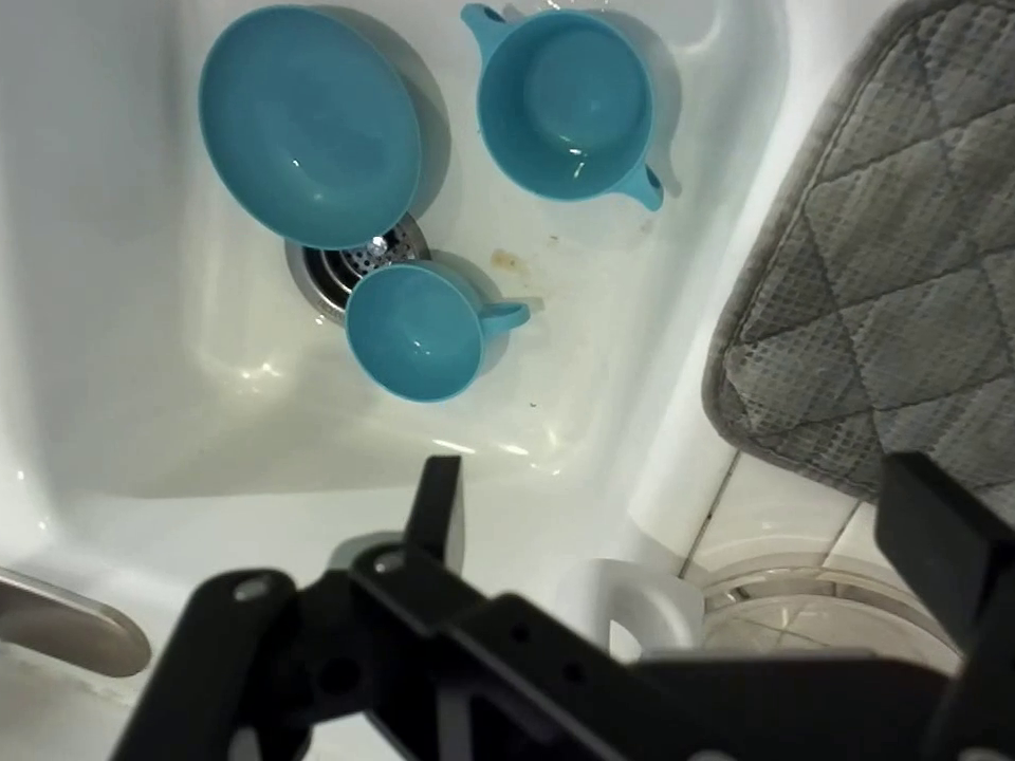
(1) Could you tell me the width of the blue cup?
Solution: Around 10.3cm
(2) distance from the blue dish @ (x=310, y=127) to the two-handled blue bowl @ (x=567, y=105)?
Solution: Around 16.8cm
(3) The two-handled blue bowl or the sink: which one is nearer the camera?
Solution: The two-handled blue bowl
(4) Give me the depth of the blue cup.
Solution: Around 55.0cm
